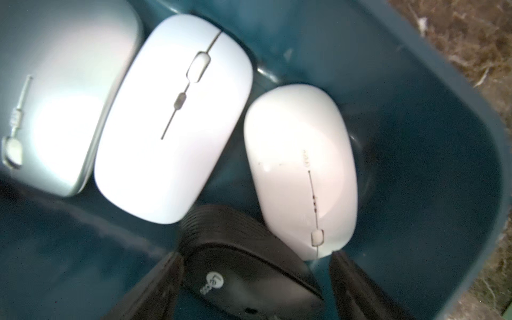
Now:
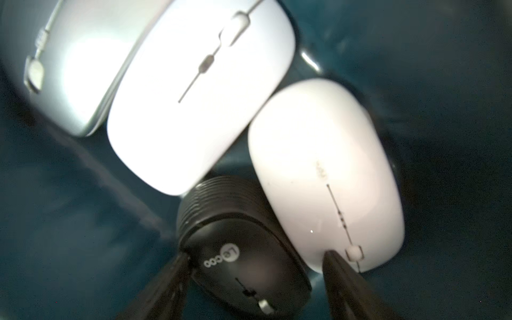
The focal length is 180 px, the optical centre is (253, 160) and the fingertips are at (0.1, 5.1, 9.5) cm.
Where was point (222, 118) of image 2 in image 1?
[202, 142]
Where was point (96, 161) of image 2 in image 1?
[90, 214]
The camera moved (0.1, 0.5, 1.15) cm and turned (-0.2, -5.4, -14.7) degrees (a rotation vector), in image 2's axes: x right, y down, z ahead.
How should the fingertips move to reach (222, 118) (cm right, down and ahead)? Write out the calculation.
Same point in image 1: (202, 142)
Lens distortion: small
With the camera's turn undone = (202, 142) rotated by (0.2, 5.4, 14.7) degrees = (226, 132)
Disparity in y = 132 - 118 = 14 px
Pixels from centre = 132 - 160 = -28 px
Depth = (focal length * move down - pixels from centre * move ahead) / disparity = (180 * 0.5 - (-28) * 1.15) / 14 = (90 - (-32.2)) / 14 = 122.2 / 14 = 8.7 cm
Right of the camera = (x - centre x) * depth / focal length = (222 - 253) * 8.7 / 180 = -1.5 cm
Down from the camera = (y - centre y) * depth / focal length = (118 - 160) * 8.7 / 180 = -2.0 cm
From the fingertips = (right, down, depth) - fingertips = (-1.5, -2.0, 8.7) - (0.1, 5.1, 9.5) = (-1.6, -7.1, -0.8) cm
Would the fingertips close on that exact spot? no
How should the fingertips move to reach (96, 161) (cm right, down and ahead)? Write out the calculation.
Same point in image 1: (90, 214)
Lens distortion: small, but non-square pixels can throw off triangulation
Depth by eye ≈ 10.9 cm
Right of the camera = (x - centre x) * depth / focal length = (96 - 253) * 10.9 / 180 = -9.5 cm
Down from the camera = (y - centre y) * depth / focal length = (161 - 160) * 10.9 / 180 = 0.1 cm
From the fingertips = (right, down, depth) - fingertips = (-9.5, 0.1, 10.9) - (0.1, 5.1, 9.5) = (-9.6, -5.0, 1.4) cm
Would the fingertips close on that exact spot? no
